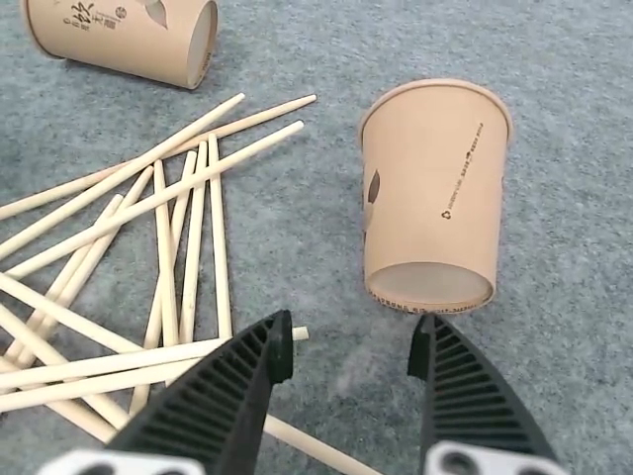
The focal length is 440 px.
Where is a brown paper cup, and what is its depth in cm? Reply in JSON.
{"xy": [436, 134], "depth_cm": 17.6}
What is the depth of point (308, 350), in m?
0.188
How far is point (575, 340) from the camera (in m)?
0.204
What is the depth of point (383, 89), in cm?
28.0
